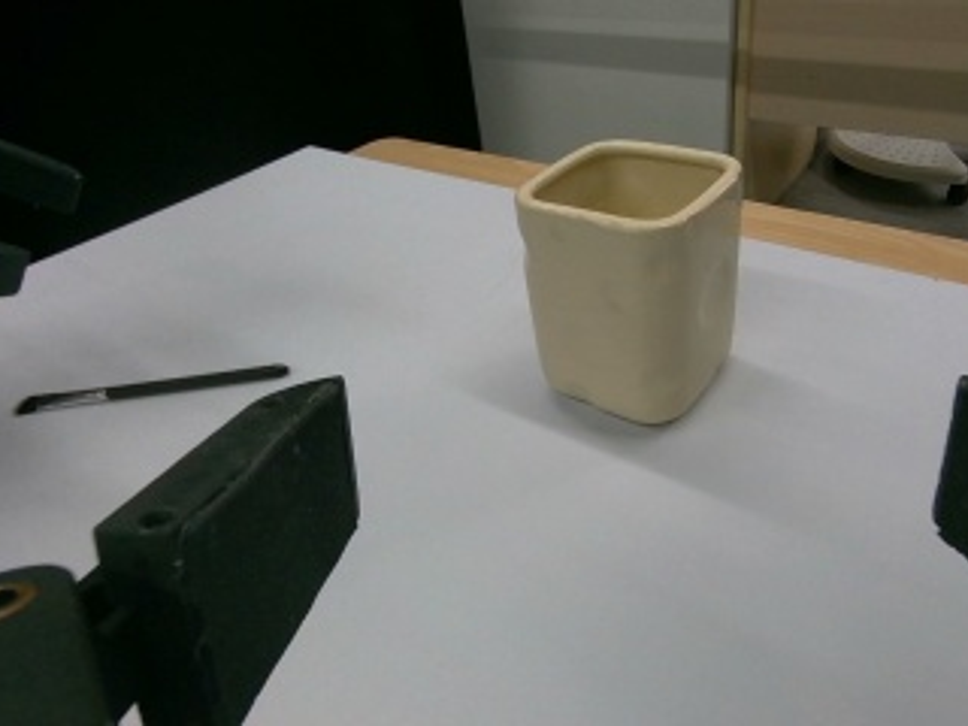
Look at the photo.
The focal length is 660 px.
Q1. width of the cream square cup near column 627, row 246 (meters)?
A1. Best guess: 0.095 meters.

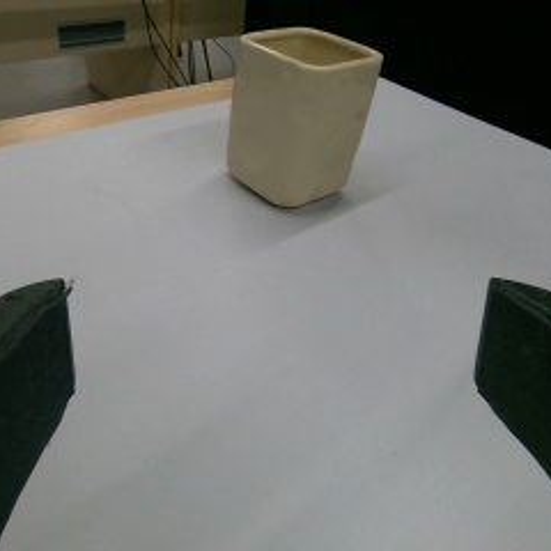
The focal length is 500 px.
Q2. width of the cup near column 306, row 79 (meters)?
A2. Best guess: 0.095 meters.

